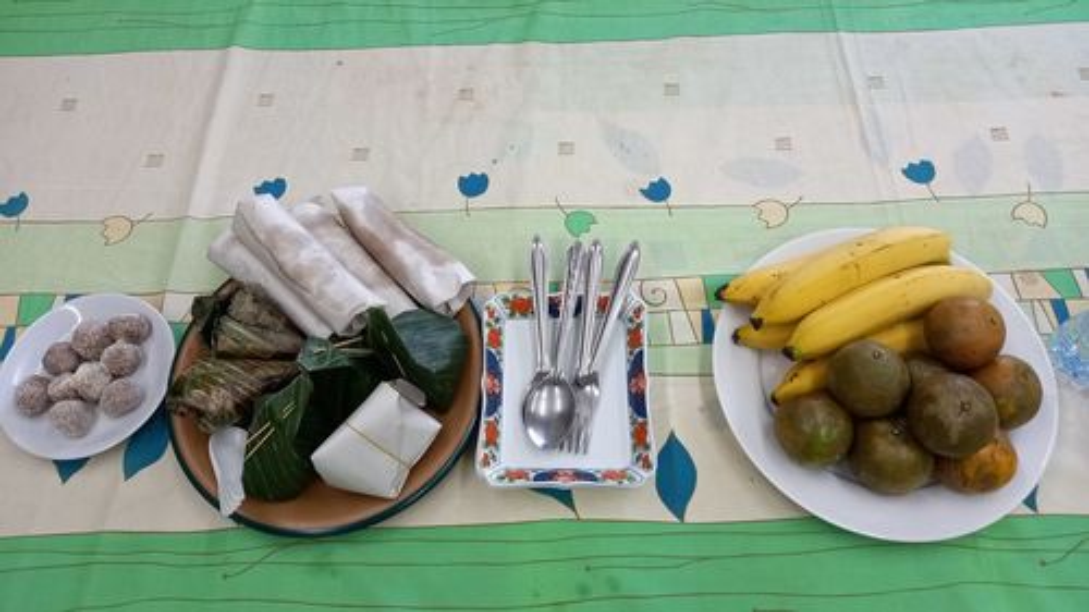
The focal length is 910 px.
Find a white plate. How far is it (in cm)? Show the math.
Position in the image: (848, 495)
Edges: (717, 382), (1035, 482)
Apparent size = √((1035 - 717)² + (482 - 382)²) = 333 px
Real size ≈ 26.9 cm
Distance from the camera = focal length · real size / apparent size = 910 · 26.9 / 333 = 73.5 cm
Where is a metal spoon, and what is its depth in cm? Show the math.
Position in the image: (547, 375)
Edges: (539, 238), (549, 447)
Apparent size = √((549 - 539)² + (447 - 238)²) = 209 px
Real size ≈ 17.9 cm
Distance from the camera = focal length · real size / apparent size = 910 · 17.9 / 209 = 77.9 cm
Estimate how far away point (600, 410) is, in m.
0.79
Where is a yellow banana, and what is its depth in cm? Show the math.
Position in the image: (881, 308)
Edges: (782, 349), (979, 273)
Apparent size = √((979 - 782)² + (349 - 273)²) = 211 px
Real size ≈ 17.1 cm
Distance from the camera = focal length · real size / apparent size = 910 · 17.1 / 211 = 73.7 cm
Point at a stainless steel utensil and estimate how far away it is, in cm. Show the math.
Position in the image: (597, 340)
Edges: (573, 451), (632, 242)
Apparent size = √((632 - 573)² + (451 - 242)²) = 217 px
Real size ≈ 19.0 cm
Distance from the camera = focal length · real size / apparent size = 910 · 19.0 / 217 = 79.7 cm
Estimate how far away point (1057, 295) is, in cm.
86.0
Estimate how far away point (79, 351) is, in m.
0.82
